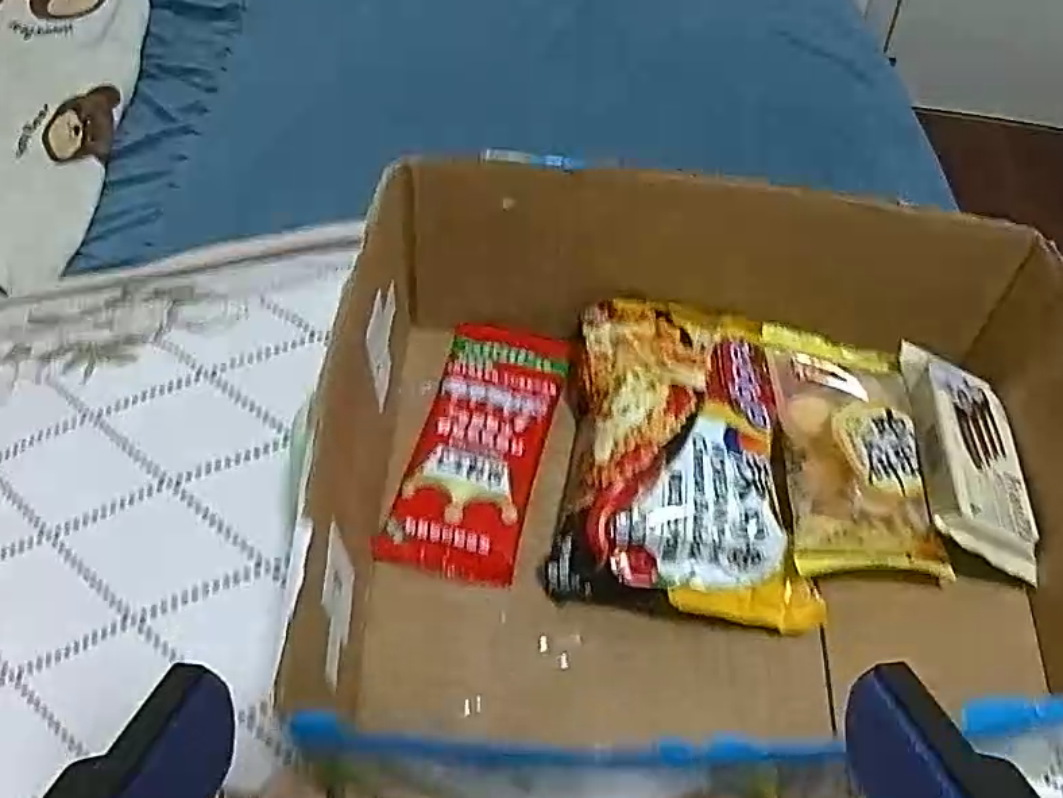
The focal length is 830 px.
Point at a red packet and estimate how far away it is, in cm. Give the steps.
Location: (459, 511)
Edge pixels: (418, 436), (535, 468)
Size in the image = √((535 − 418)² + (468 − 436)²) = 121 px
Real size ≈ 5.5 cm
Depth = focal length × real size / size in the image = 830 × 5.5 / 121 = 37.7 cm
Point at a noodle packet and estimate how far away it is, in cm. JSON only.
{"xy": [855, 486], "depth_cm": 34.8}
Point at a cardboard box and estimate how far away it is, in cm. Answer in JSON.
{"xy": [466, 693], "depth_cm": 31.4}
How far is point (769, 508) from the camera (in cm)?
33.8
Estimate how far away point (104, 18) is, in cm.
106.2
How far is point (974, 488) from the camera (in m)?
0.340
